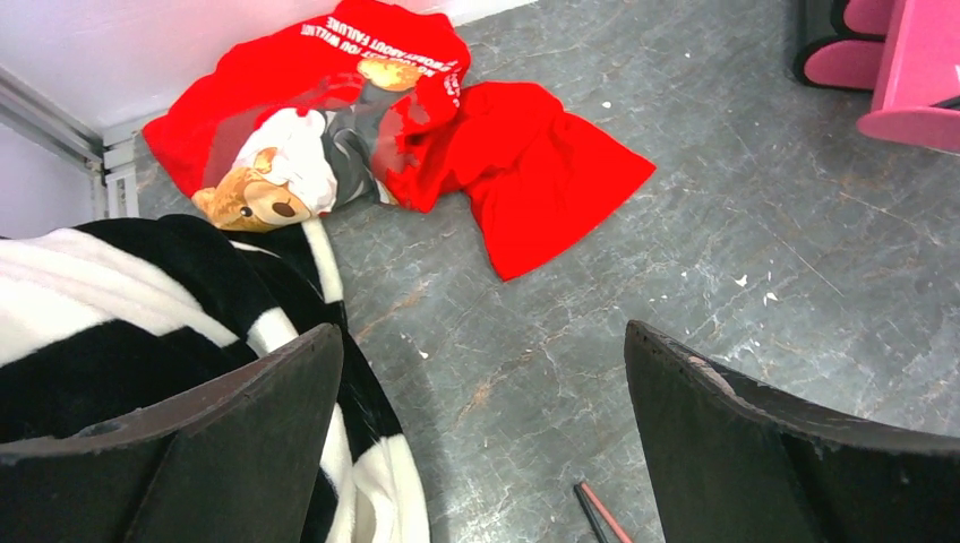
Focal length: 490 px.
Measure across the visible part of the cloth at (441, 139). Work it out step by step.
Physical size ≈ 44.4 cm
Opposite edges: (185, 93), (646, 177)
Size in the image = √((646 − 185)² + (177 − 93)²) = 469 px
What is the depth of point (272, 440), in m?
0.100
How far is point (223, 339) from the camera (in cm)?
22.9
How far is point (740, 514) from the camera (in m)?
0.081
